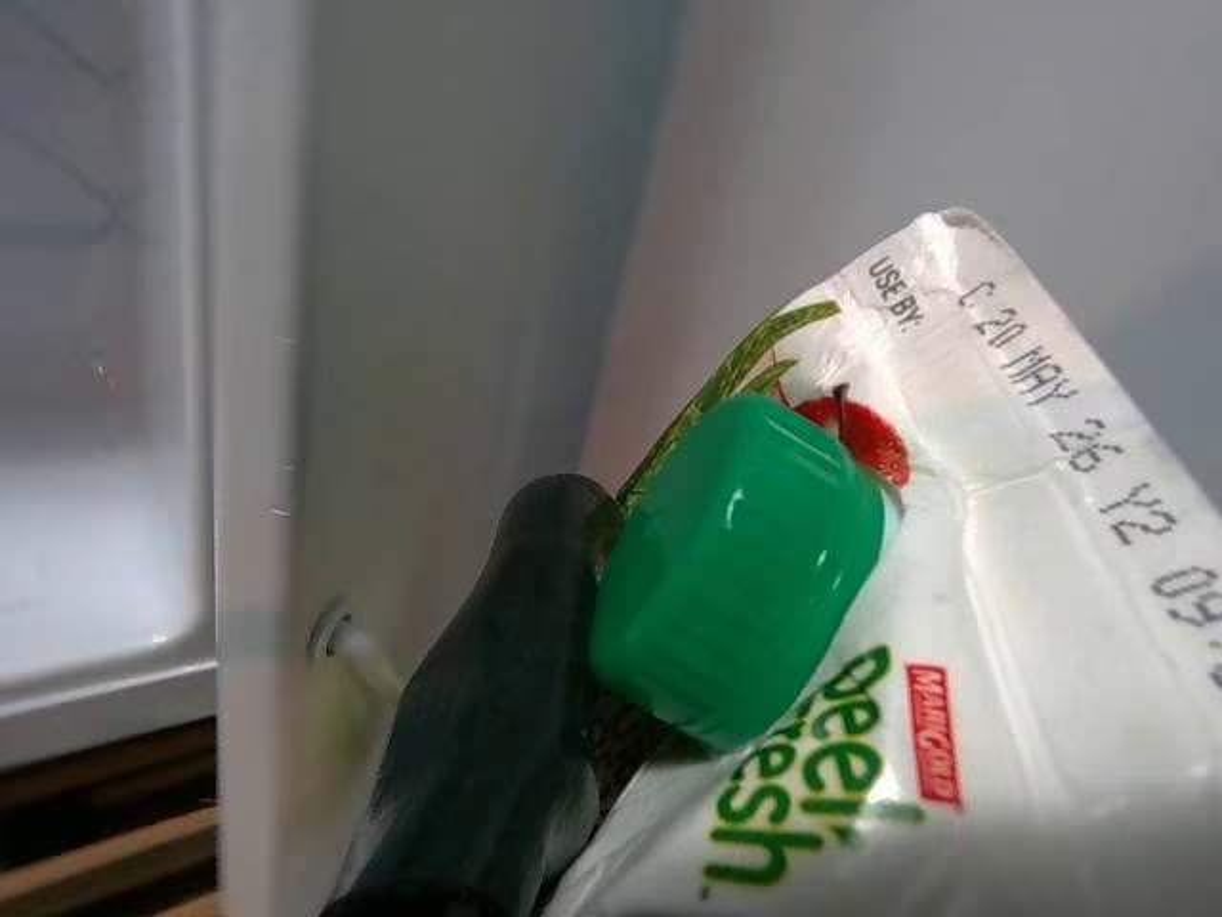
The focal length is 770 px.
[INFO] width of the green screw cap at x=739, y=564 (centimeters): 1.9
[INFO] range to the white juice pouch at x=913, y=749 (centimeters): 6.2
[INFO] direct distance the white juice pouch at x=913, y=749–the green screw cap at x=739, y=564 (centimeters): 2.2
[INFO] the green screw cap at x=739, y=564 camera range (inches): 2.3
